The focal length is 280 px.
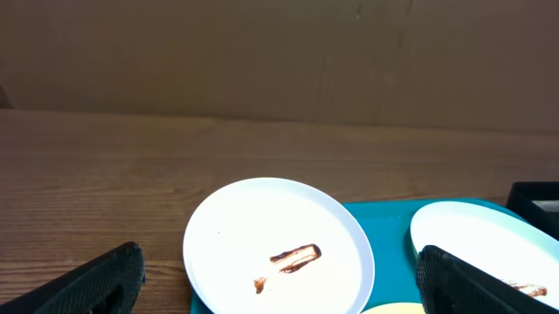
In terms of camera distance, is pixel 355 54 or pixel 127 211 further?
pixel 355 54

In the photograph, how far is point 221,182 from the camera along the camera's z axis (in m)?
0.405

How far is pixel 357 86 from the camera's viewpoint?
0.598 meters

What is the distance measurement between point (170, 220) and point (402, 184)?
1.117 feet

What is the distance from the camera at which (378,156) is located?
0.515 m

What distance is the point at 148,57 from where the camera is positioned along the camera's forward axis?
21.23 inches

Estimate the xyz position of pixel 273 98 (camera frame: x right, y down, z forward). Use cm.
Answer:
(-1.5, -12.5, 59.9)

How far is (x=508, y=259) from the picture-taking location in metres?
0.319

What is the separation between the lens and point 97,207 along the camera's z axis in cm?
33.7

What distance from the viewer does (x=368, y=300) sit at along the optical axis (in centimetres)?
25.9

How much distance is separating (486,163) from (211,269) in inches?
21.28

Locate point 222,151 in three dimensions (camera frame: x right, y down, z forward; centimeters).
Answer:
(-10.0, -1.1, 48.1)

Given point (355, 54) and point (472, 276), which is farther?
point (355, 54)

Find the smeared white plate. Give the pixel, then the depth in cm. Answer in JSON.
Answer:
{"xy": [279, 244], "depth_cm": 29.3}

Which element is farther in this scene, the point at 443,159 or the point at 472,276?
the point at 443,159

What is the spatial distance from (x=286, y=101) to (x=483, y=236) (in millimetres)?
414

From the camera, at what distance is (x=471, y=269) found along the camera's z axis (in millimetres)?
74

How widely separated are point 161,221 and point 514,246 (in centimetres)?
41.9
